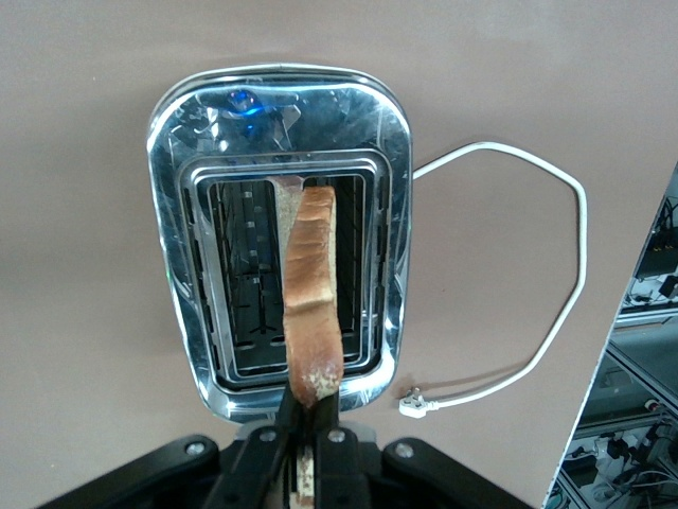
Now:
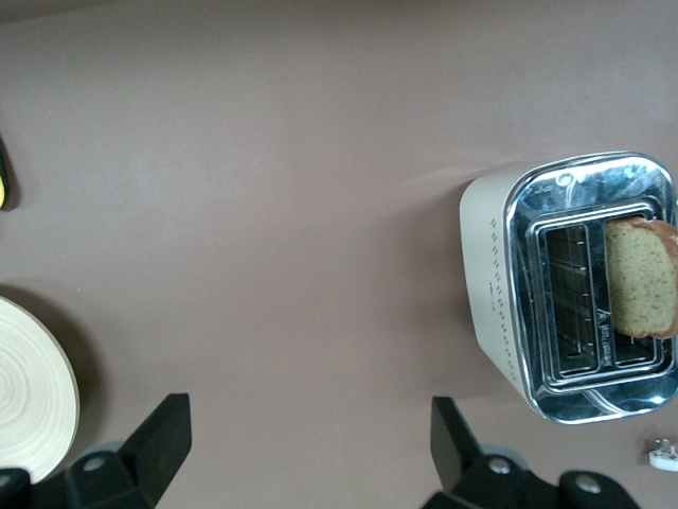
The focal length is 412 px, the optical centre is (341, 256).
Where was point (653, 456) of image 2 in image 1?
[402, 403]
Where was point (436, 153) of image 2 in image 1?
[158, 16]
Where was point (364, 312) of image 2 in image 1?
[59, 241]
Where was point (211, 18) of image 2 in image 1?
out of view
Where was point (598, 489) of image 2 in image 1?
on the gripper
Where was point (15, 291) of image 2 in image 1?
out of view
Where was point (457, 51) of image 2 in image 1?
out of view
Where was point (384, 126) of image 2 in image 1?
out of view
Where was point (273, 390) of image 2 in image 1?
out of view
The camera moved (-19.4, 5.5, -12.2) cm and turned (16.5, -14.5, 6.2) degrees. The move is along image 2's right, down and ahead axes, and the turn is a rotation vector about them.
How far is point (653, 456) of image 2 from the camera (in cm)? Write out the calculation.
Match in image 1: (402, 403)
Lens distortion: small
Corrected for the turn = (402, 403) rotated by (-16.5, 14.5, -6.2) degrees = (565, 562)
Shift in y = 562 - 456 = 106 px
Pixels from centre = 562 - 256 = 306 px
Depth = (focal length * move down - pixels from centre * move ahead) / shift = (412 * 5.5 - 306 * (-12.2)) / 106 = (2266 - (-3733.2)) / 106 = 5999.2 / 106 = 56.6 cm
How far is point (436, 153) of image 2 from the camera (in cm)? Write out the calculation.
Match in image 1: (158, 16)
Lens distortion: small
Corrected for the turn = (158, 16) rotated by (-16.5, 14.5, -6.2) degrees = (270, 179)
Shift in x = 270 - 436 = -166 px
Pixels from centre = 270 - 341 = -71 px
Depth = (focal length * move right - pixels from centre * move ahead) / shift = (412 * (-19.4) - (-71) * (-12.2)) / (-166) = (-7992.8 - 866.2) / (-166) = -8859 / (-166) = 53.4 cm
